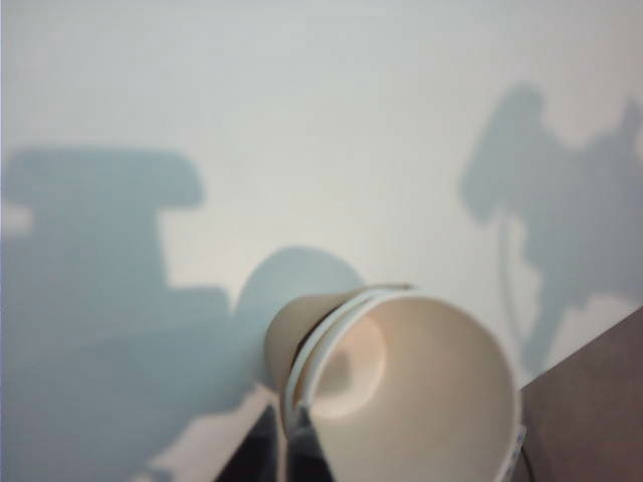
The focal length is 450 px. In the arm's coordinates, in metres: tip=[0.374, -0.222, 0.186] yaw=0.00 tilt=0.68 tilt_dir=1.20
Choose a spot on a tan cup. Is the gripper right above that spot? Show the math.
Tan cup: at (405, 386)
Going straight down, the gripper lands at: (229, 346)
Error right in the image: about 0.075 m
Error up in the image: about -0.012 m
Image right, in the arm's axes = (cos(yaw), sin(yaw)) = (cos(0.00), sin(0.00)) = (1.000, 0.000)
Image up, in the arm's axes = (-sin(yaw), cos(yaw)) = (0.000, 1.000)
Move = error right * image right + error up * image up = 0.075 * (1.000, 0.000) + (-0.012) * (0.000, 1.000) = (0.075, -0.012) m
New position = tip + move = (0.374, -0.222) + (0.075, -0.012) = (0.449, -0.234) m
Distance to move = sqrt(0.075^2 + (-0.012)^2) = 0.076 m
Lined up (within 0.02 m)? 0.076 >= 0.02, so no
